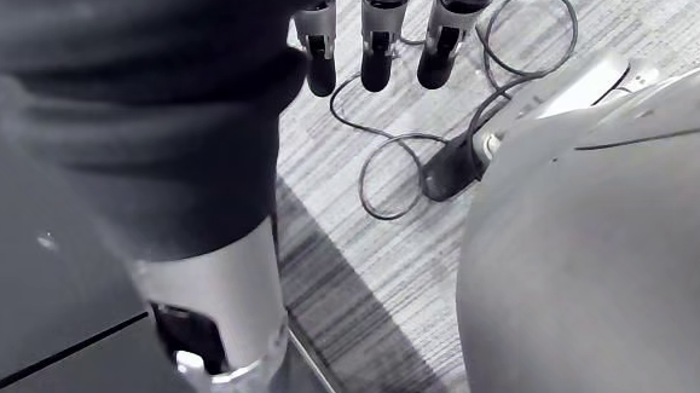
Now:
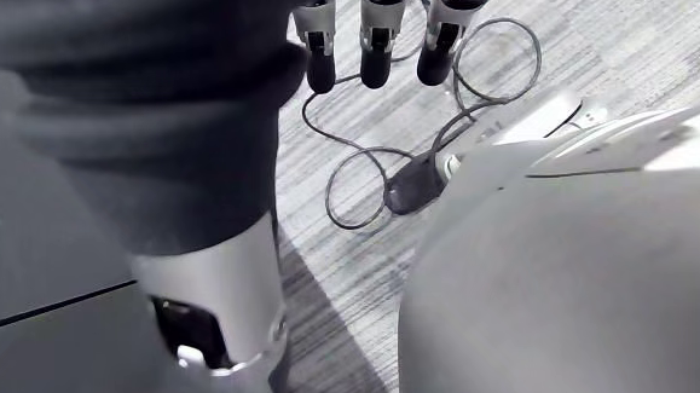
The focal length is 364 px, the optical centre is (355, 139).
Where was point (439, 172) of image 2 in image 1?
[478, 153]
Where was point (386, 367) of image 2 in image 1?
[434, 354]
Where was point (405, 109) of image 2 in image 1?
[434, 92]
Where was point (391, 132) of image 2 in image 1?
[421, 118]
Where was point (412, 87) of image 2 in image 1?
hidden
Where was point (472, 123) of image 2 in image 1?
[507, 101]
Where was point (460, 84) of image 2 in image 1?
[491, 60]
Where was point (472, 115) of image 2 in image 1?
[507, 93]
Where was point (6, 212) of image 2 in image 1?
[56, 234]
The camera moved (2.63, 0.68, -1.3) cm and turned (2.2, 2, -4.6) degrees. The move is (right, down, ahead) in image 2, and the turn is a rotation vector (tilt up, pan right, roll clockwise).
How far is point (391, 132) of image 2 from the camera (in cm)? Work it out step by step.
In image 1: (421, 118)
Lens distortion: small
Corrected for the turn = (421, 118) rotated by (-2.2, -2, 4.6) degrees = (409, 137)
Disparity in x = 409 - 391 = 18 px
Pixels from centre = 409 - 355 = 54 px
Depth = (focal length * move right - pixels from centre * move ahead) / disparity = (364 * 2.63 - 54 * (-1.3)) / 18 = (957.32 - (-70.2)) / 18 = 1027.52 / 18 = 57.1 cm
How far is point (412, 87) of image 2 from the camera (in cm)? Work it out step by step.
In image 1: hidden, so can't triangulate
Depth ≈ 56.7 cm
